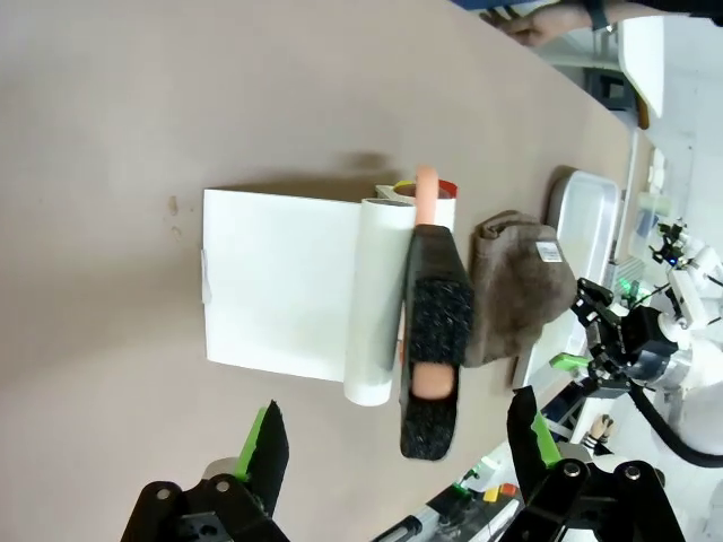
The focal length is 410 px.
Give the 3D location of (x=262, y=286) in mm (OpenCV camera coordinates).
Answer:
(-53, 5, 216)

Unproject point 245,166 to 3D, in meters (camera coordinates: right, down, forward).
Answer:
(-0.065, -0.062, 0.219)

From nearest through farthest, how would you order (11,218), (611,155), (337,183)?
(11,218)
(337,183)
(611,155)

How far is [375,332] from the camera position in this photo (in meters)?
0.201

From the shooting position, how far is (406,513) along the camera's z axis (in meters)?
0.487

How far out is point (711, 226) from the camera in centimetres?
236.4

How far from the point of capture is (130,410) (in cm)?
20.9

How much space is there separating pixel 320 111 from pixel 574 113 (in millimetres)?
425

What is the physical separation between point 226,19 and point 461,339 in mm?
195

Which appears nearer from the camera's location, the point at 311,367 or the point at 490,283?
the point at 311,367

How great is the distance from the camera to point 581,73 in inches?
100.24

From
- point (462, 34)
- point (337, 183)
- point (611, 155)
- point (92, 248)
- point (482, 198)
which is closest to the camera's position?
point (92, 248)

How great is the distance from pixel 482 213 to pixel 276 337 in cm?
25.7

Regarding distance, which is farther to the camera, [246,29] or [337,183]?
[337,183]

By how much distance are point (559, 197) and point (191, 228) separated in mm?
439

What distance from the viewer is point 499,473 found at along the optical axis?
0.818 m

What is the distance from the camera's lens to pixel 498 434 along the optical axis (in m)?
0.625

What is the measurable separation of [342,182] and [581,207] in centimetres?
48.2

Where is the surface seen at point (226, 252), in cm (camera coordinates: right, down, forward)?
(-7.3, -1.3, 21.3)

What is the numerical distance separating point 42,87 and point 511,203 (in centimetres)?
42.6

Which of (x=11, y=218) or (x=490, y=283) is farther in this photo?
(x=490, y=283)

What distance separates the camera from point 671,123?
8.203ft

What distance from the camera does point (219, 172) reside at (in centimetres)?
20.9
